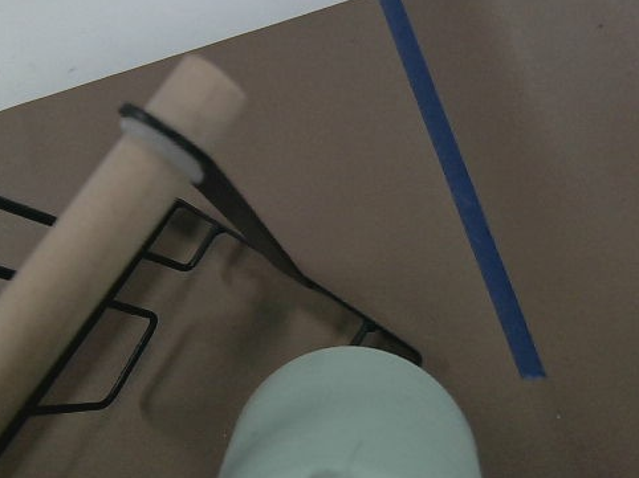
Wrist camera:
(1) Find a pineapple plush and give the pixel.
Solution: Not in view
(2) Depth check: is the wooden dowel located at (37,321) in front of the surface at (497,56) from the camera's point of view? Reply YES or NO.
Solution: YES
